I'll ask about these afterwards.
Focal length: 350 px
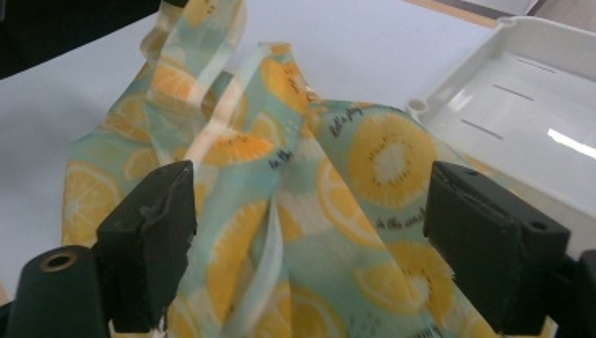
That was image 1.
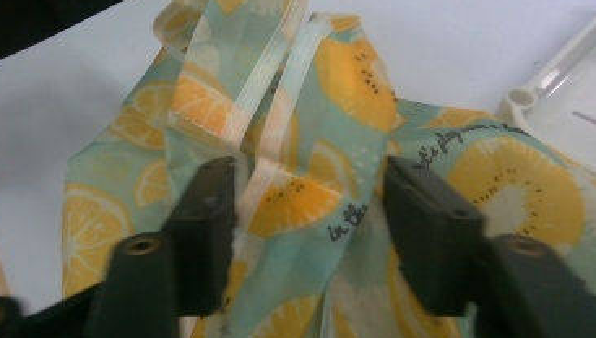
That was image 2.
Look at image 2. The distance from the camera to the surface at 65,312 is 59 mm.
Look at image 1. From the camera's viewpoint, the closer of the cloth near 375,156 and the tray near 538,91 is the cloth.
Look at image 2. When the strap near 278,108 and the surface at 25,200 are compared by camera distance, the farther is the surface at 25,200.
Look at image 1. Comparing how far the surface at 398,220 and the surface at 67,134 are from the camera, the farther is the surface at 67,134.
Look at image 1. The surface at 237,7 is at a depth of 176 mm.
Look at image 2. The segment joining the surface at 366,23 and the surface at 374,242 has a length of 263 mm.
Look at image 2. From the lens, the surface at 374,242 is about 98 mm away.
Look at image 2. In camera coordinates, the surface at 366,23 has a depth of 311 mm.
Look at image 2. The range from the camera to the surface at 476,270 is 71 mm.
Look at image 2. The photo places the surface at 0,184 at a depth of 252 mm.
